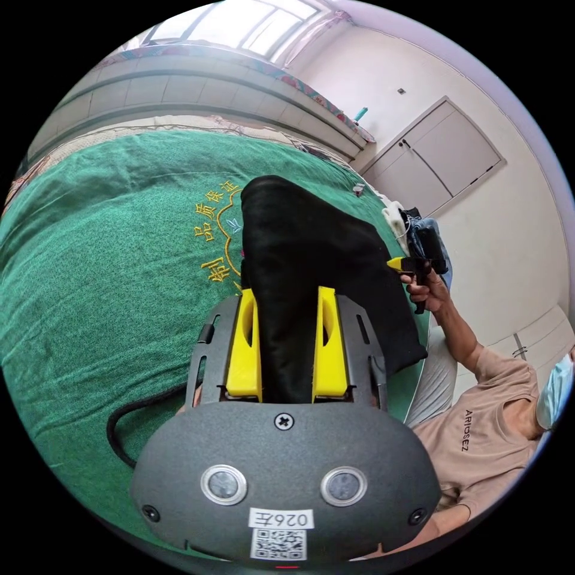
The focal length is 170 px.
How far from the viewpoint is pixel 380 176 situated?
1.943 metres

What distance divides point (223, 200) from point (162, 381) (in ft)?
0.868

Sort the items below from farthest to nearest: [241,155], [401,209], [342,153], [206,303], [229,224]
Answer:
1. [342,153]
2. [401,209]
3. [241,155]
4. [229,224]
5. [206,303]

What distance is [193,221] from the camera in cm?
19.7

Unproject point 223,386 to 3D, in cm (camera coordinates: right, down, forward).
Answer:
(-2.8, 4.0, 6.2)

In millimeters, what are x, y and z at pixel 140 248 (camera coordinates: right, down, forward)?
(-169, -50, 142)

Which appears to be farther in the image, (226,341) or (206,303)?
(206,303)

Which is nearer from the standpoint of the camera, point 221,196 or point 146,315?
point 146,315

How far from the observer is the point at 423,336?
43.7cm

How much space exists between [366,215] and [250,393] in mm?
676

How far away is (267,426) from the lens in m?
0.044

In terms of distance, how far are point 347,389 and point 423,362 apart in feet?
1.663

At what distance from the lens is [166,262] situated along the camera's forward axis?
0.156m

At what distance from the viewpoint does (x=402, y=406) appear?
264mm

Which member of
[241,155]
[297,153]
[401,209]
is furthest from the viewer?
[401,209]

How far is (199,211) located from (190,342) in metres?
0.182

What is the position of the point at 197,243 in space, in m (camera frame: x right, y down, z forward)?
(-0.116, -0.062, 0.188)

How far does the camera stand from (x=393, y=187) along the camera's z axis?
1.906m

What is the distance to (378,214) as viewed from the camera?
674 millimetres

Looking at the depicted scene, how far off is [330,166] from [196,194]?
24.01 inches

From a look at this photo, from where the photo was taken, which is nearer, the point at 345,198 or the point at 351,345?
the point at 351,345

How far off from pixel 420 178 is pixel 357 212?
2310 mm

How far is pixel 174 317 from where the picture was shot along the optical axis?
0.462 feet
